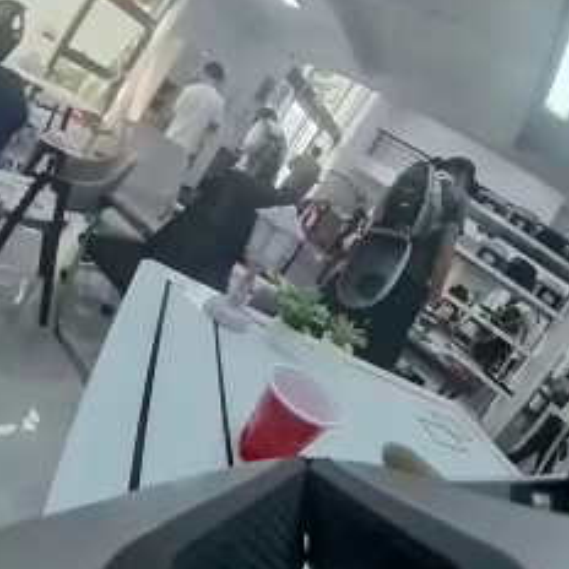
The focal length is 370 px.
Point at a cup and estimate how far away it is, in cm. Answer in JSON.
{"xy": [290, 413], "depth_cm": 27.1}
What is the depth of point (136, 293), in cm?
44.7
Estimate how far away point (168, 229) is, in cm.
112.0
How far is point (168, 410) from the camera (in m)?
0.30
